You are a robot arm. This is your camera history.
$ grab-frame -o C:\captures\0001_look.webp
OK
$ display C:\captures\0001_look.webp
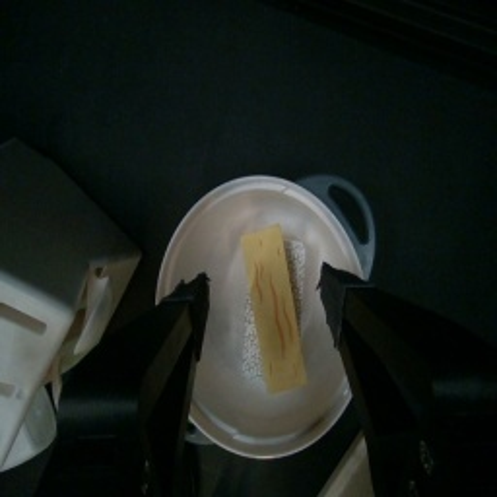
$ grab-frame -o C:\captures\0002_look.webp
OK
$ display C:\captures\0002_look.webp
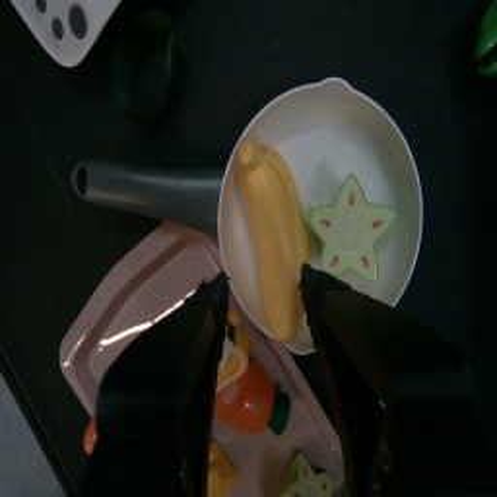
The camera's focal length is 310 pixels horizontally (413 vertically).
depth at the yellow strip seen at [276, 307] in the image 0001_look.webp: 7.7 inches
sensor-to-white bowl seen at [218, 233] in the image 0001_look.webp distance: 8.2 inches
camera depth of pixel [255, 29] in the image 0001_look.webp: 8.7 inches
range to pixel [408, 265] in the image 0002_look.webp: 6.5 inches
